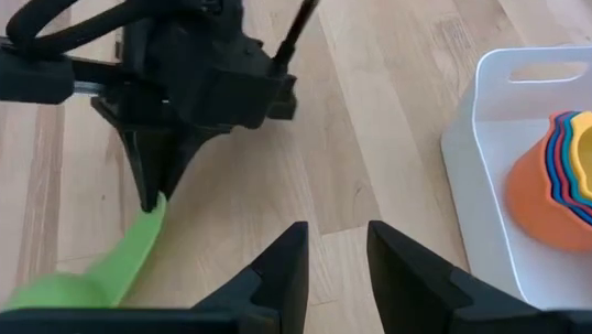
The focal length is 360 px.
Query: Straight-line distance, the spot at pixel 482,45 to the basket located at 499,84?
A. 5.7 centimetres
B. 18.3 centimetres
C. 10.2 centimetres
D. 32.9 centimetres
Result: C. 10.2 centimetres
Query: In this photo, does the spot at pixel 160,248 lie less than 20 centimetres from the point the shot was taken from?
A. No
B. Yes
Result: A. No
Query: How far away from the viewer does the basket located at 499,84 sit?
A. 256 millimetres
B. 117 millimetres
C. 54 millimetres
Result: A. 256 millimetres
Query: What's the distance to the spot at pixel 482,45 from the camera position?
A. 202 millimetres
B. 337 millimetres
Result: B. 337 millimetres
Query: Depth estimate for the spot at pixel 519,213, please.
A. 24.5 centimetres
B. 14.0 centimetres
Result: A. 24.5 centimetres
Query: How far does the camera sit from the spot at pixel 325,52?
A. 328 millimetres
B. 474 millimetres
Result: A. 328 millimetres
